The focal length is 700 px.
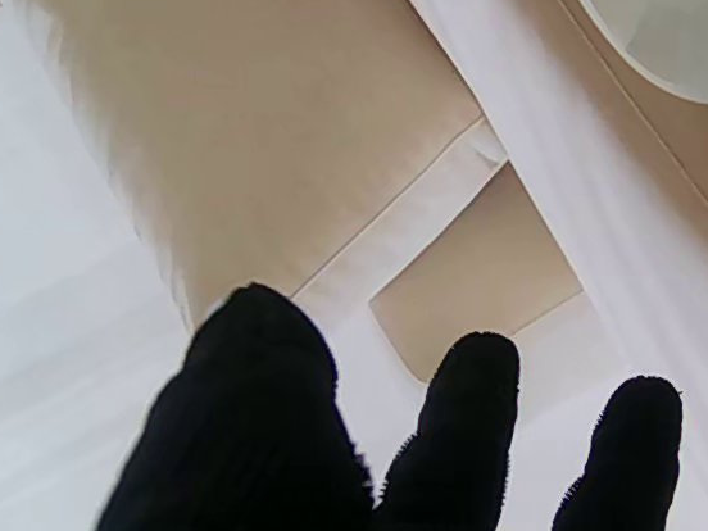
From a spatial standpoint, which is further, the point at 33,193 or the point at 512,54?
the point at 33,193

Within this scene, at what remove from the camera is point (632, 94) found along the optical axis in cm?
41.1

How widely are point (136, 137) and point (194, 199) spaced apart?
0.172ft

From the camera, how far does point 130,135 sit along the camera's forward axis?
461mm

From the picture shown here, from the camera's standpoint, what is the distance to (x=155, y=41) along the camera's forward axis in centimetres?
47.1

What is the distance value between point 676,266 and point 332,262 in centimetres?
20.6

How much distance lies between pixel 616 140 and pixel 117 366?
345 mm

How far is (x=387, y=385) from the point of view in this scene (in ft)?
1.363

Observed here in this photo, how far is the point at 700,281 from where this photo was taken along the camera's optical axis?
1.283 feet

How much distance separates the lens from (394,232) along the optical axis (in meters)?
0.424

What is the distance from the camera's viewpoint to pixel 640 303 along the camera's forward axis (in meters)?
0.395

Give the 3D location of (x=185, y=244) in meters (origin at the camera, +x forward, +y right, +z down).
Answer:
(0.441, -0.094, -0.012)

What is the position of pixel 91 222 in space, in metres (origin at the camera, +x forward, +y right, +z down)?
(0.497, -0.163, -0.027)

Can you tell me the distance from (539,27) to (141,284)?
0.300 metres

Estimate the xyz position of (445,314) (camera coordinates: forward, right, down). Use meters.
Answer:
(0.414, 0.056, 0.029)

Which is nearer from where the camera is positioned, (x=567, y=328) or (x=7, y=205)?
(x=567, y=328)

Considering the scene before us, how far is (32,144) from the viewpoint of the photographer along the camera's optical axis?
508 mm

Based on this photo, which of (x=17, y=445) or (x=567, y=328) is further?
(x=17, y=445)

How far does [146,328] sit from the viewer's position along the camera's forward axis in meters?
0.484

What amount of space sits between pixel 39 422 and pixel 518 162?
0.344 meters

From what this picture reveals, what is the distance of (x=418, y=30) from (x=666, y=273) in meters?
0.217
